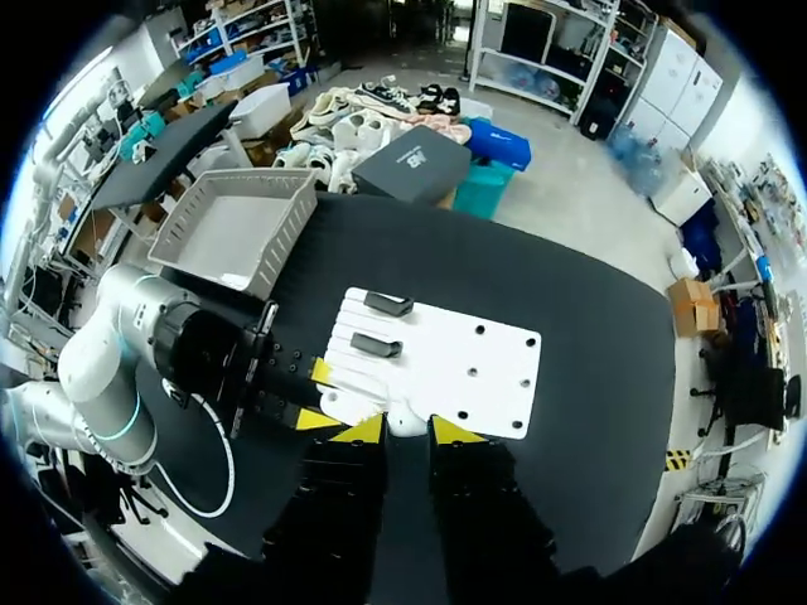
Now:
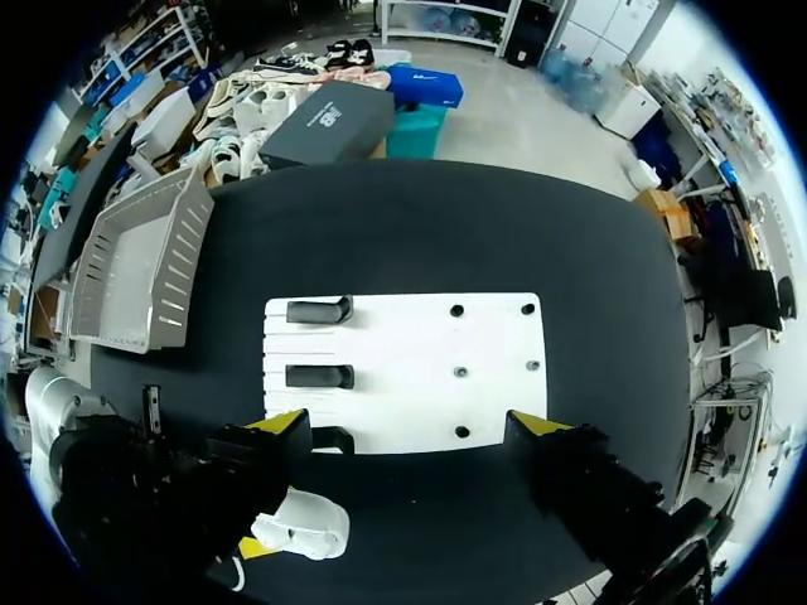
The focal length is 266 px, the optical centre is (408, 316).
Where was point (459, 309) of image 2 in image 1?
[482, 329]
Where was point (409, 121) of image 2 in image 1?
[480, 175]
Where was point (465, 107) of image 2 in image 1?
[532, 171]
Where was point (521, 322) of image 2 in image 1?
[524, 350]
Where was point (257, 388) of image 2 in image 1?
[322, 345]
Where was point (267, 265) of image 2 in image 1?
[353, 263]
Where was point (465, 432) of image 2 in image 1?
[465, 416]
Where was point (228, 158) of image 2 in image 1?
[322, 166]
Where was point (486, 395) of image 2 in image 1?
[485, 393]
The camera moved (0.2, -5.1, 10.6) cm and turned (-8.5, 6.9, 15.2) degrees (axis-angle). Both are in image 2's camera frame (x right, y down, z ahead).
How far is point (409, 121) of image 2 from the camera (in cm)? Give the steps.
Same point in image 1: (480, 175)
Lens distortion: too large to triangulate
Depth by eye ~ 88.6 cm
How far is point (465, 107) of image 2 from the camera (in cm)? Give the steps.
Same point in image 1: (532, 171)
Lens distortion: too large to triangulate
Depth by eye ~ 135.5 cm
